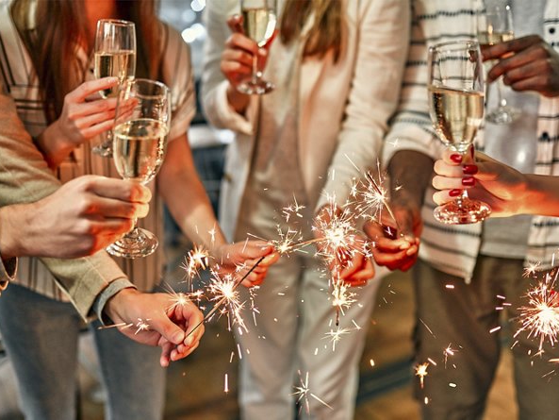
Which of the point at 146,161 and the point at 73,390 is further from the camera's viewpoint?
the point at 73,390

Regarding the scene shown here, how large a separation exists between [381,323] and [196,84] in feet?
4.51

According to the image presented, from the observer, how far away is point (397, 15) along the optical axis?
130 cm

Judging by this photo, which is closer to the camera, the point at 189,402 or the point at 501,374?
the point at 501,374

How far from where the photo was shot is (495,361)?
3.76 feet

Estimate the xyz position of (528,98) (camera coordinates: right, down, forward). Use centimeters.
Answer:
(43, -19, 107)

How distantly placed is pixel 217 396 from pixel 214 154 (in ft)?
3.75

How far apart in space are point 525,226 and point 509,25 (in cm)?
35

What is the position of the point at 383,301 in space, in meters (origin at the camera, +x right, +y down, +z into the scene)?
(0.19, 0.17, 1.16)

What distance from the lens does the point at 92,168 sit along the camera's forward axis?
3.71ft

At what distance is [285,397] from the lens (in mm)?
1652

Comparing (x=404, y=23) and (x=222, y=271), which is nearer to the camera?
(x=222, y=271)

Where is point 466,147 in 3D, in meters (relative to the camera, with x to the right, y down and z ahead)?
(0.27, -0.09, 0.91)

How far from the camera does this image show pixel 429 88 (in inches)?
37.0

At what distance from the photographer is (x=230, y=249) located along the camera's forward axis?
0.97m

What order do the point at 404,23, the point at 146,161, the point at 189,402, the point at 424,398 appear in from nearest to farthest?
the point at 146,161
the point at 424,398
the point at 404,23
the point at 189,402

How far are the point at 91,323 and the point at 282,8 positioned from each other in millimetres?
786

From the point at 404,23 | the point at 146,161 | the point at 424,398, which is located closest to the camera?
the point at 146,161

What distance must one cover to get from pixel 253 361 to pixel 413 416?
0.67m

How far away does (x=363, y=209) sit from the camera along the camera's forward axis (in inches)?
41.2

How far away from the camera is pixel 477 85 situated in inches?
34.8

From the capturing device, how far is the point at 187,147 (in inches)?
49.4

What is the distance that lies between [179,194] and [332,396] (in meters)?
0.69
